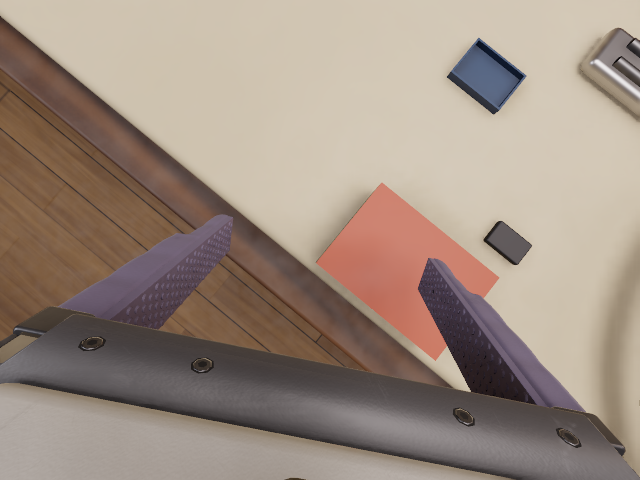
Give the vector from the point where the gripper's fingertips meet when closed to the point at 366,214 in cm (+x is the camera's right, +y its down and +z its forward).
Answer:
(3.5, -3.1, 6.1)

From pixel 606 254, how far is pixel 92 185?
1.32 m

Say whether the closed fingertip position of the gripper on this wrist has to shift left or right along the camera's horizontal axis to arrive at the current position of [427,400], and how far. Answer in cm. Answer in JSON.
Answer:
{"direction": "right", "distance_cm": 1.9}

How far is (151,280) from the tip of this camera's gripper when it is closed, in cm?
11.5

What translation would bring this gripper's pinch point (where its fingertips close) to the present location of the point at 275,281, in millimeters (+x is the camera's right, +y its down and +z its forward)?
(-56, 38, 148)

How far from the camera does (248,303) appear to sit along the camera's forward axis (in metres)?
1.06

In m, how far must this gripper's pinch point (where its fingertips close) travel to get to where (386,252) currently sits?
0.08

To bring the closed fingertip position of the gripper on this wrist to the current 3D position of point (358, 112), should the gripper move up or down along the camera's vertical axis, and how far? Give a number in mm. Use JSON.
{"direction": "up", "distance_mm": 138}

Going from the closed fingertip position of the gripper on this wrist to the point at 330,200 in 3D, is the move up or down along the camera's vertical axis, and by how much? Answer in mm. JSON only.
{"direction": "up", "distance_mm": 48}

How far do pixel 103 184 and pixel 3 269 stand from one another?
1.415 feet

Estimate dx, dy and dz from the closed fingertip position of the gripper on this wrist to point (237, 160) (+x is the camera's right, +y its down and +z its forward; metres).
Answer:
(-0.087, -0.088, 0.104)

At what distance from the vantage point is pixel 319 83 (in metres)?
0.32

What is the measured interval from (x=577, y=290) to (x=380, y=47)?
0.32 m

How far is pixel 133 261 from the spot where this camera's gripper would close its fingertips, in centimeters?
11.5

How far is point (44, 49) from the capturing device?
319 millimetres

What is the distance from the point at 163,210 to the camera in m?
1.07

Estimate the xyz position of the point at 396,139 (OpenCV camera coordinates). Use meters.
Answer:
(0.077, -0.102, 0.317)

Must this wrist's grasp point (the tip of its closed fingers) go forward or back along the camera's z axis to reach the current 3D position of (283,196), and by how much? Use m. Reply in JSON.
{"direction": "forward", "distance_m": 0.104}

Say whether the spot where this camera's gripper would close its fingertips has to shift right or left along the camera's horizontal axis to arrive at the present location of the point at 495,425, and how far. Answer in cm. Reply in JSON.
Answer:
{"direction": "right", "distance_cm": 3.3}

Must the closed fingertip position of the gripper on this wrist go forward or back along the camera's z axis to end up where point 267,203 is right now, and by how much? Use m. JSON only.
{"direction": "forward", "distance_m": 0.103}
